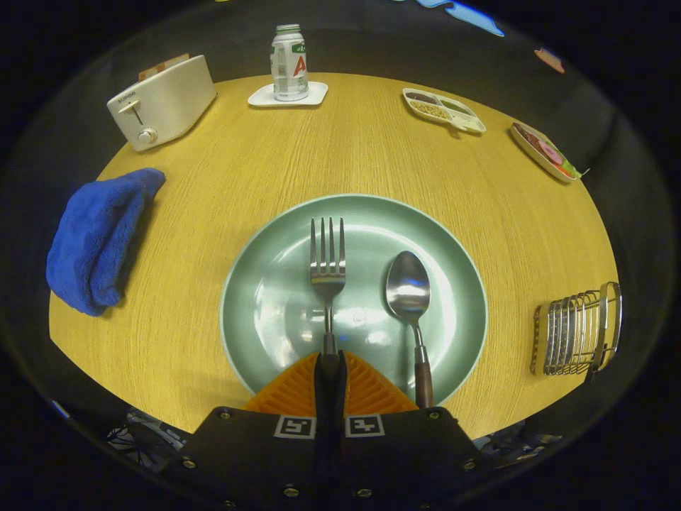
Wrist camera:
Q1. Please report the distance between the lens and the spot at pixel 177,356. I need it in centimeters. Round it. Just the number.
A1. 13

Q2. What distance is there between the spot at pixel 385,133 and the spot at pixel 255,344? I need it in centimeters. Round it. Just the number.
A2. 32

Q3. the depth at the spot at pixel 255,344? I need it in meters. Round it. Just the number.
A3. 0.14

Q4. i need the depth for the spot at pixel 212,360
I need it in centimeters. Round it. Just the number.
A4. 13

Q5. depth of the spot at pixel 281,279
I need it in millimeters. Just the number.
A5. 158

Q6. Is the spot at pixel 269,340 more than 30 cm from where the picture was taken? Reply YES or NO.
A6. NO.

